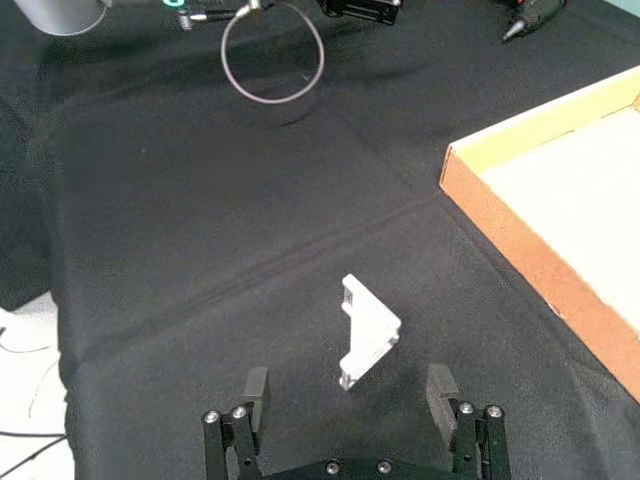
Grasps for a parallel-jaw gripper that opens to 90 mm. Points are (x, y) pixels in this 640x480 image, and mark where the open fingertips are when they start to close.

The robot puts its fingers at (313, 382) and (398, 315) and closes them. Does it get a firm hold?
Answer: Yes

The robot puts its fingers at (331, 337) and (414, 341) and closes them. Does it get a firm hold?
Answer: Yes

